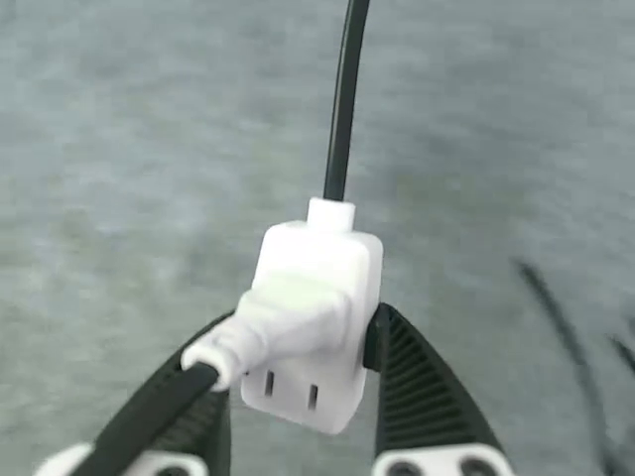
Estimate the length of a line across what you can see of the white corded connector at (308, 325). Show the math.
Actual size ≈ 5.9 cm
Endpoints: (252, 407), (371, 235)
Size in the image = sqrt((371 - 252)^2 + (407 - 235)^2) = 209 px
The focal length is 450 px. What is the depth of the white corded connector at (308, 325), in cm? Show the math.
Distance = focal length * actual size / size in the image = 450 * 5.9 / 209 = 12.7 cm
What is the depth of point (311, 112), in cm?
23.4
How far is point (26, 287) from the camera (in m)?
0.218
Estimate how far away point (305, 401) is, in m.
0.123
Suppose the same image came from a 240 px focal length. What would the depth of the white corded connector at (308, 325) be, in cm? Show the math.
Distance = focal length * actual size / size in the image = 240 * 5.9 / 209 = 6.8 cm
